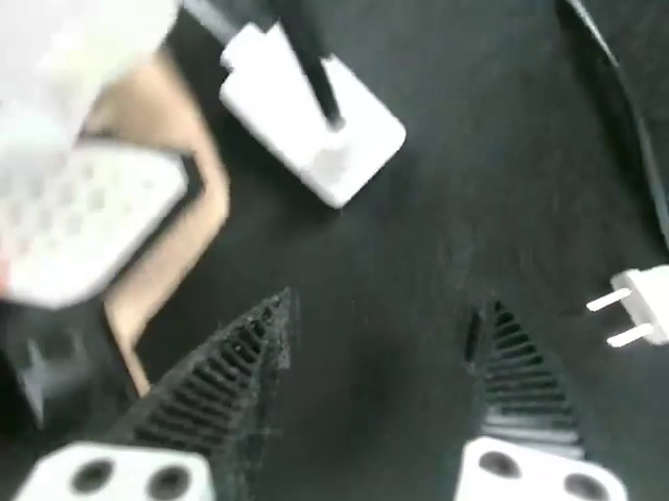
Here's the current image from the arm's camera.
<question>I'd like the distance from the camera to the surface at <549, 70>. [centimetres] Reply in plain English.</question>
<answer>The depth of the surface at <549, 70> is 15 centimeters.</answer>
<question>distance from camera to the surface at <136, 247>, in centimetres? Reply in plain English.</question>
<answer>In camera coordinates, the surface at <136, 247> has a depth of 14 centimeters.</answer>
<question>how much further is the surface at <515, 294> than the surface at <471, 455> from the cam
[centimetres] Reply in plain English.</question>
<answer>The depth offset of the surface at <515, 294> relative to the surface at <471, 455> is 8 centimeters.</answer>
<question>Please tell me the depth of the surface at <435, 127> as seen from the camera. [centimetres] Reply in plain English.</question>
<answer>The photo places the surface at <435, 127> at a depth of 15 centimeters.</answer>
<question>Estimate how far from the lens the surface at <441, 303> is. [centimetres] Reply in plain English.</question>
<answer>The depth of the surface at <441, 303> is 16 centimeters.</answer>
<question>the depth at the surface at <349, 446>, in centimetres? Reply in plain English.</question>
<answer>From where the picture was taken, the surface at <349, 446> is about 17 centimeters away.</answer>
